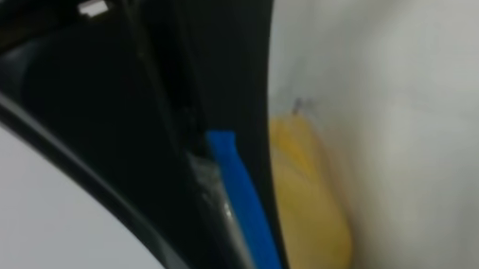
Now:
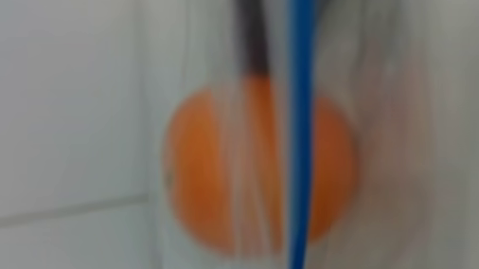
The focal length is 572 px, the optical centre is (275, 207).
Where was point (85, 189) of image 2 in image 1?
out of view
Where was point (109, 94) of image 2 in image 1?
out of view
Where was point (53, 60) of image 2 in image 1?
out of view
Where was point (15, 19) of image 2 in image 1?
out of view
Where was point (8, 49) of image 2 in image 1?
out of view
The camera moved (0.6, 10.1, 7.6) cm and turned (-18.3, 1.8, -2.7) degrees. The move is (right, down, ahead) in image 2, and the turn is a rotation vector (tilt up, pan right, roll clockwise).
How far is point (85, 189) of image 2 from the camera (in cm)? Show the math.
In image 1: out of view, so can't triangulate
Estimated depth ≈ 52.1 cm
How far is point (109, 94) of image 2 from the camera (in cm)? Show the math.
In image 1: out of view, so can't triangulate
Estimated depth ≈ 49.5 cm
